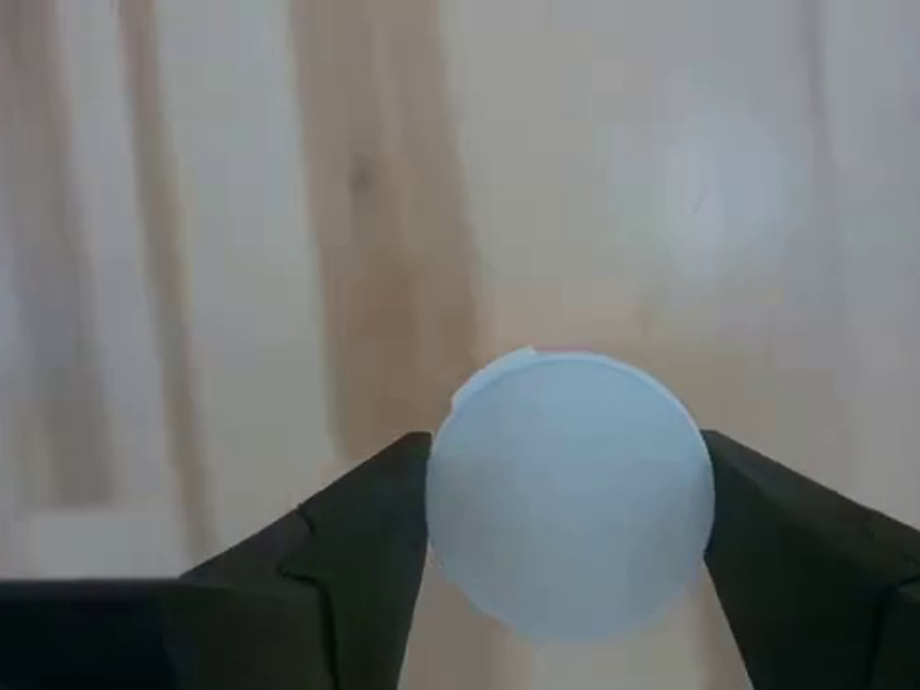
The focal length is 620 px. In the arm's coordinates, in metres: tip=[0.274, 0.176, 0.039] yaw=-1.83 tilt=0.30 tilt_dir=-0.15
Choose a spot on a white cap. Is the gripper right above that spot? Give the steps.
White cap: at (570, 470)
Spot straight below the gripper: (560, 452)
Gap right in the picture ≈ 0.001 m
Gap up in the picture ≈ 0.000 m
Picture right, in the arm's axes = (cos(yaw), sin(yaw)) = (cos(-1.83), sin(-1.83)) = (-0.256, -0.967)
Picture up, in the arm's axes = (-sin(yaw), cos(yaw)) = (0.967, -0.256)
Move = gap right × picture right + gap up × picture up = 0.001 × (-0.256, -0.967) + 0.000 × (0.967, -0.256) = (0.000, -0.001) m
New position = tip + move = (0.274, 0.176) + (0.000, -0.001) = (0.274, 0.175) m
Length of the move = √(0.000² + (-0.001)²) = 0.001 m
Lined up (within 0.02 m)? 0.001 < 0.02, so yes
